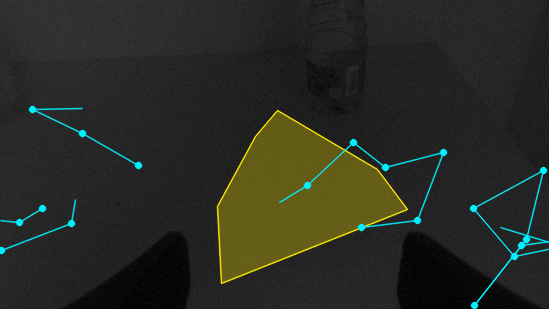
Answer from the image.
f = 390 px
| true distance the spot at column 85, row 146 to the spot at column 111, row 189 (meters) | 0.091 |
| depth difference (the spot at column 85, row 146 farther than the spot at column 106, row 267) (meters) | 0.132 |
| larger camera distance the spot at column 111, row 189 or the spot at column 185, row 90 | spot at column 185, row 90 |
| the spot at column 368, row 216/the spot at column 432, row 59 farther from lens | spot at column 432, row 59 |
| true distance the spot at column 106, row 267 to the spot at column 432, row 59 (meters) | 0.495 |
